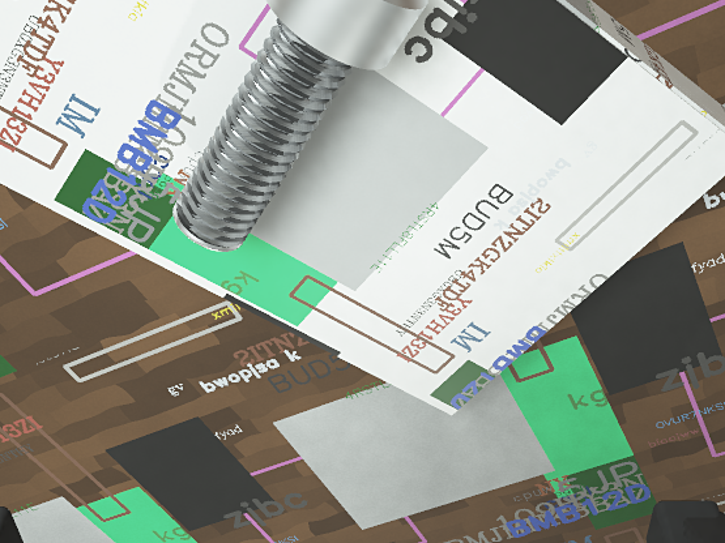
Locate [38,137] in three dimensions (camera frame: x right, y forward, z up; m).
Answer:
(-0.082, 0.237, 0.034)

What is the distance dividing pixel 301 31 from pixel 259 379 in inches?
6.26

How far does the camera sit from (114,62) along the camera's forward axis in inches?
8.81

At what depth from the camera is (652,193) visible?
0.245 meters

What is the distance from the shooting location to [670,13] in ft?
0.771

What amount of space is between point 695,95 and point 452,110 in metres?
0.064

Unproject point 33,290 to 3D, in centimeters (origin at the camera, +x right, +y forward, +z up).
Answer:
(-10.4, 29.5, -0.6)

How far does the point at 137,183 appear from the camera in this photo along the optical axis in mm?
245

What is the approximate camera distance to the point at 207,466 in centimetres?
34.8

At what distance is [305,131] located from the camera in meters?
0.209

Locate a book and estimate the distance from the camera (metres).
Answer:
(389, 187), 0.245 metres

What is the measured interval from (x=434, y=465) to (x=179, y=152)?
16.7cm

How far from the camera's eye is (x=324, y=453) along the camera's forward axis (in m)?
0.343

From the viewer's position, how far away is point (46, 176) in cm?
24.4

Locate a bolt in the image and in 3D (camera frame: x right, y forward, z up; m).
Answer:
(291, 92), at (-0.015, 0.200, 0.039)

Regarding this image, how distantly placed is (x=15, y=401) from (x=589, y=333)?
0.200 meters
